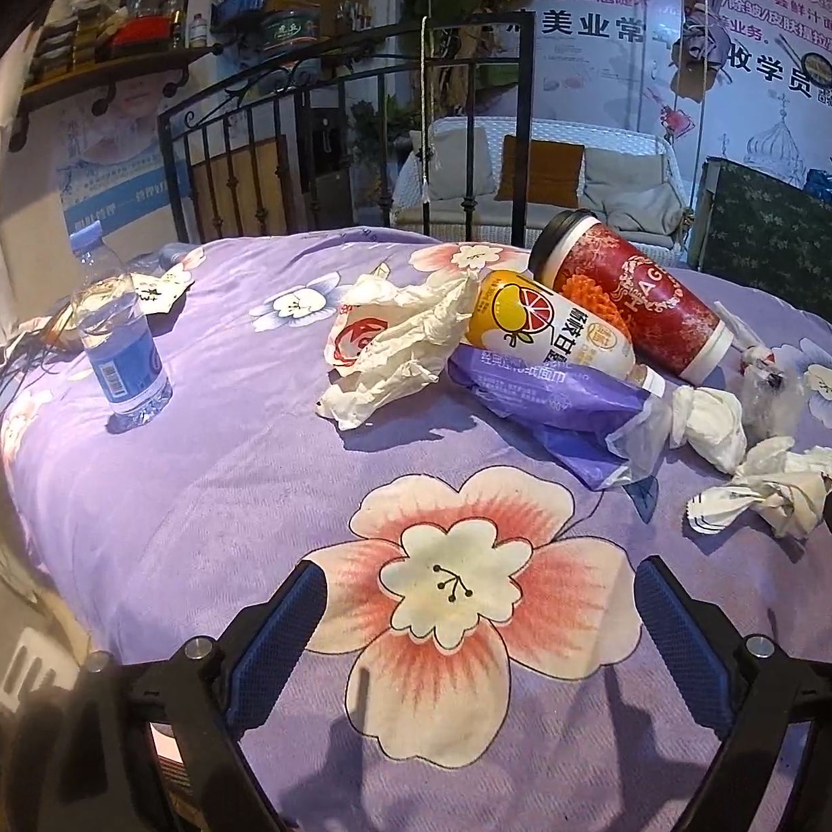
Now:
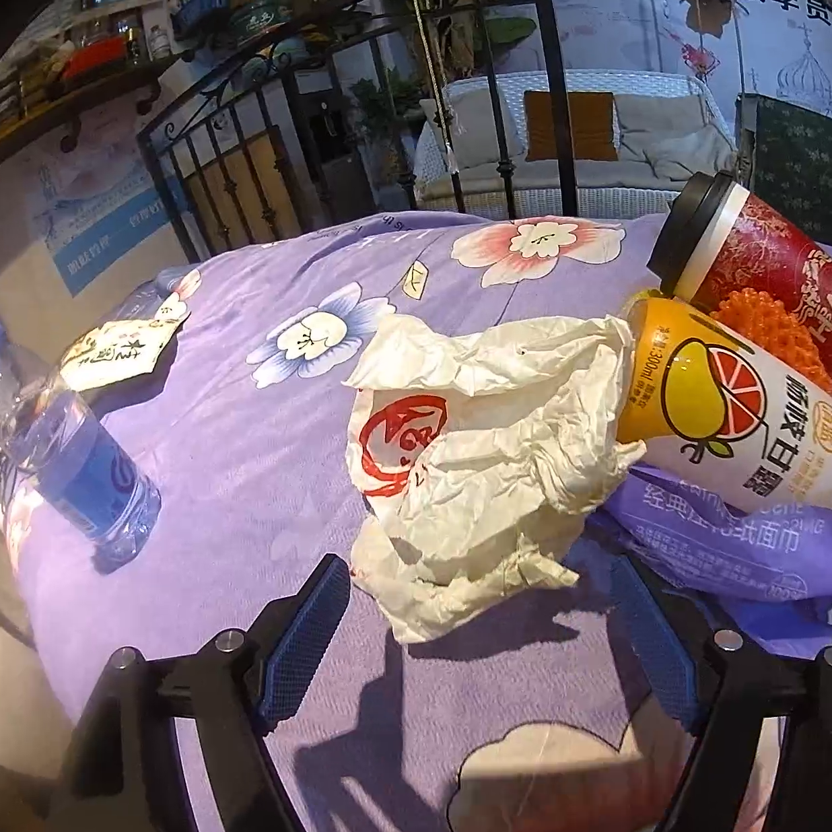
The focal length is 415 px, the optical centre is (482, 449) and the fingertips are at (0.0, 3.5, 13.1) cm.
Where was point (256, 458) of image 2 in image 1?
[255, 365]
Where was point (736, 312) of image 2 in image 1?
[569, 289]
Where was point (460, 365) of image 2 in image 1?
[397, 293]
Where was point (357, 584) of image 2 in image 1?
[319, 413]
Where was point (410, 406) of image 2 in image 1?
[367, 323]
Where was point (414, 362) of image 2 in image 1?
[374, 291]
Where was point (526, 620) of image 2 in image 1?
[414, 431]
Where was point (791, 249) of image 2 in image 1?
[616, 254]
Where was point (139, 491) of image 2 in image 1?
[159, 381]
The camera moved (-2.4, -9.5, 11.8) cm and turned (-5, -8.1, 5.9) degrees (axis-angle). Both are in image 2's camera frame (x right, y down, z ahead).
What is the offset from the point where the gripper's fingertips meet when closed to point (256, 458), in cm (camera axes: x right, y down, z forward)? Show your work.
In image 1: (255, 365)
Lens distortion: too large to triangulate
Depth by eye ≈ 23.9 cm
Right of the camera ≈ -14.6 cm
Down from the camera ≈ 0.6 cm
From the fingertips = (right, down, depth) − fingertips = (-14.6, 0.6, 23.9) − (0.0, 3.5, 13.1) = (-14.6, -2.9, 10.8) cm
Would closing now pinch that exact spot? no
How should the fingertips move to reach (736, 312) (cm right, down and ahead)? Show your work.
In image 1: (569, 289)
Lens distortion: too large to triangulate
Depth by eye ≈ 15.5 cm
Right of the camera ≈ 11.5 cm
Down from the camera ≈ -6.3 cm
From the fingertips = (right, down, depth) − fingertips = (11.5, -6.3, 15.5) − (0.0, 3.5, 13.1) = (11.5, -9.8, 2.4) cm
Would closing now pinch that exact spot? no
